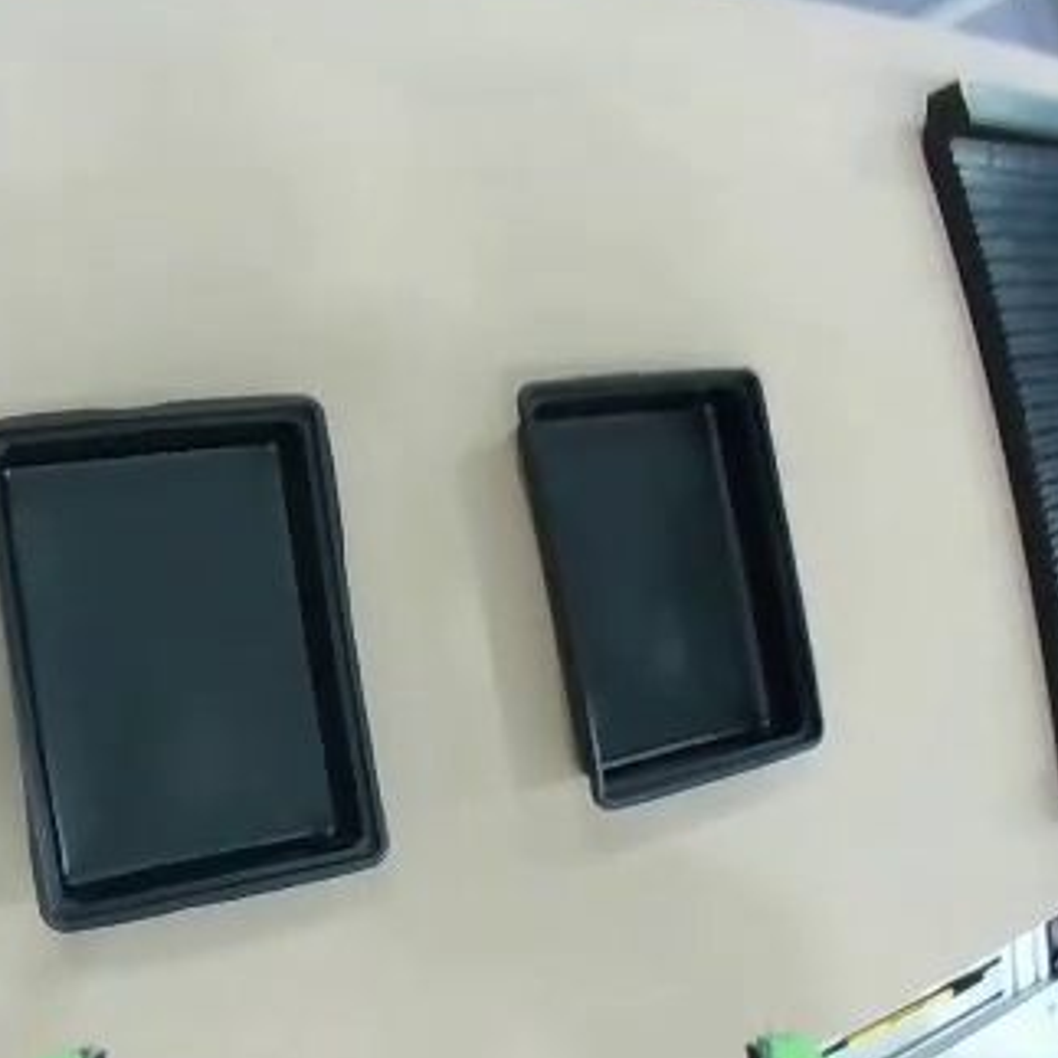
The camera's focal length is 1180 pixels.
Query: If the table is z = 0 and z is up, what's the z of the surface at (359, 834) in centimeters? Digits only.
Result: 2
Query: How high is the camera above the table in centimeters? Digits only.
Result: 47
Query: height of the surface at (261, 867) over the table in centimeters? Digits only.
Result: 3
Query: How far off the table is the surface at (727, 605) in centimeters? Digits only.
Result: 0
